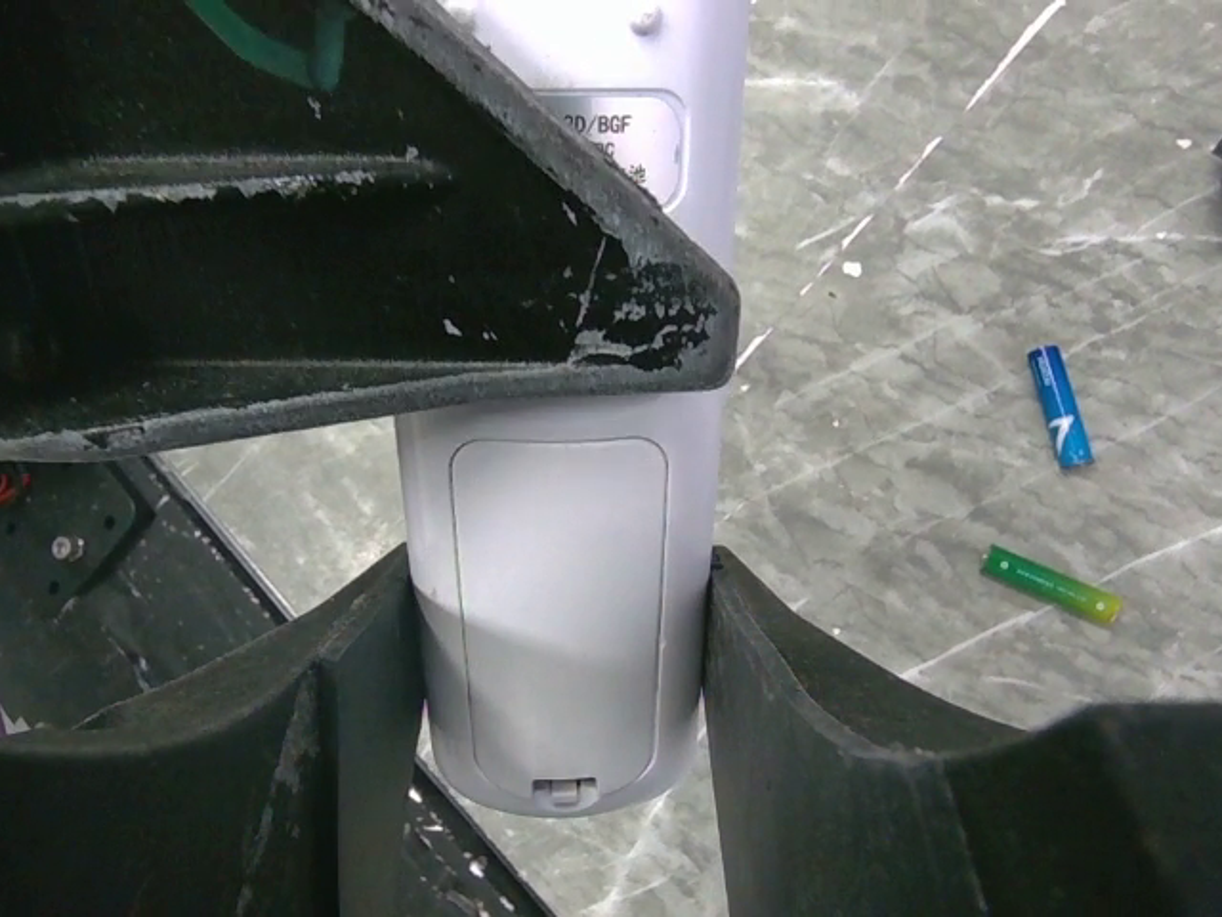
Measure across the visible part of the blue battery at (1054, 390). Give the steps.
Actual size ≈ 4.1 cm
Opposite edges: (1042, 348), (1076, 464)
Size in pixels = √((1076 − 1042)² + (464 − 348)²) = 121 px
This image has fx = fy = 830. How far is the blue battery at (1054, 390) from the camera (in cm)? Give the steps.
Depth = focal length × actual size ÷ size in pixels = 830 × 4.1 ÷ 121 = 28.1 cm
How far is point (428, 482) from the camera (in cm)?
10.7
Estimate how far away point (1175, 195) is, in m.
0.29
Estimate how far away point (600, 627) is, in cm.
11.3
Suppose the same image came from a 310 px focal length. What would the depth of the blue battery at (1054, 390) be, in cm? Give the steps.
Depth = focal length × actual size ÷ size in pixels = 310 × 4.1 ÷ 121 = 10.5 cm
